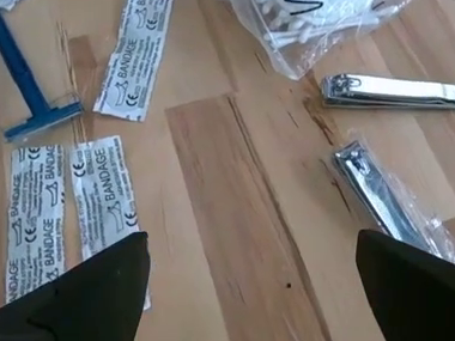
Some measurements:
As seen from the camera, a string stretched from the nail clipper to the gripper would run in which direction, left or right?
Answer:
left
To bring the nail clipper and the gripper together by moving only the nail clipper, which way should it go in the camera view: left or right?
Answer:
left
